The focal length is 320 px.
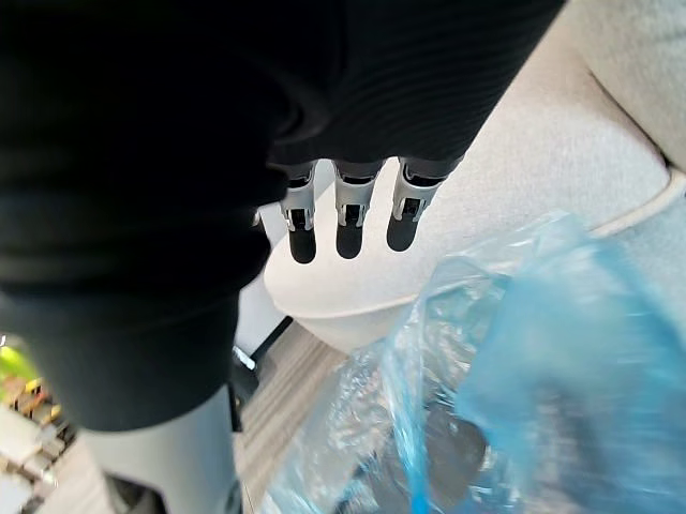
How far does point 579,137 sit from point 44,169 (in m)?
0.214

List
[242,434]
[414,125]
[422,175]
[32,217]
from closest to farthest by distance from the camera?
[32,217] → [414,125] → [422,175] → [242,434]

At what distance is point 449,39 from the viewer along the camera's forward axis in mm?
47

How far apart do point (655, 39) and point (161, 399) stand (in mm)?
200

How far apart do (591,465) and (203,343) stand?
15.1 centimetres

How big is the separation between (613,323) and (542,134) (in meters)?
0.104

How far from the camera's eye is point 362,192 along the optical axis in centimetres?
12.5

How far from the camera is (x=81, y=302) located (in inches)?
1.91

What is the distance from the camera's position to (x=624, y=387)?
12.6 centimetres

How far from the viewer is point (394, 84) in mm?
54

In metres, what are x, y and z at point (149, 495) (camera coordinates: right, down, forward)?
(-0.036, 0.044, 0.063)

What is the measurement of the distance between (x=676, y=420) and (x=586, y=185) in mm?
112

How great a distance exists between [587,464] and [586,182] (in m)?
0.132

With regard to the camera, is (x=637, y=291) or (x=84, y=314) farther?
(x=637, y=291)

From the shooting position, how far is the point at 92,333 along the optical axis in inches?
2.00

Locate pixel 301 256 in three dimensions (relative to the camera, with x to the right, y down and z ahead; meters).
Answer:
(-0.015, -0.006, 0.160)

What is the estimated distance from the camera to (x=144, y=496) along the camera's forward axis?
0.208 ft

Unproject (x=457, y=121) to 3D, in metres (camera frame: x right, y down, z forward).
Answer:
(0.025, -0.030, 0.066)

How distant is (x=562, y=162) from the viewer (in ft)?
0.561

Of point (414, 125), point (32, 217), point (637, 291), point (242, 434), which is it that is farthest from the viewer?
point (242, 434)

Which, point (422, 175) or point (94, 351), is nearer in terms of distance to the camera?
point (94, 351)

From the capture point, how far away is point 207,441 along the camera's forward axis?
6.7 centimetres

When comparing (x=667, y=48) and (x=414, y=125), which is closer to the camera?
(x=414, y=125)
